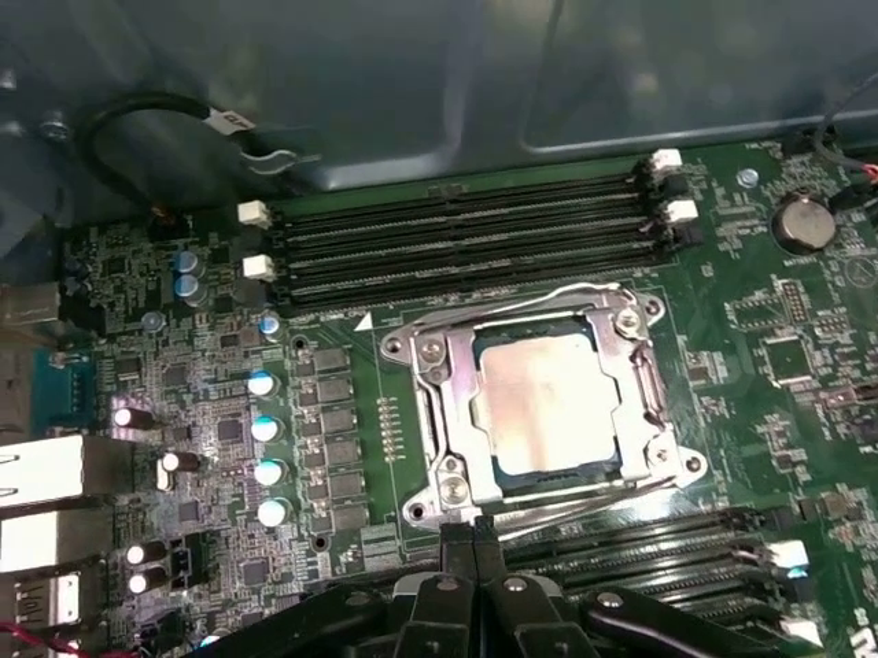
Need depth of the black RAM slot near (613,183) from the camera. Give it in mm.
205 mm
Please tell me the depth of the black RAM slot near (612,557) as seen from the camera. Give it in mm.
173 mm
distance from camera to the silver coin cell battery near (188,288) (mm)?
185 mm
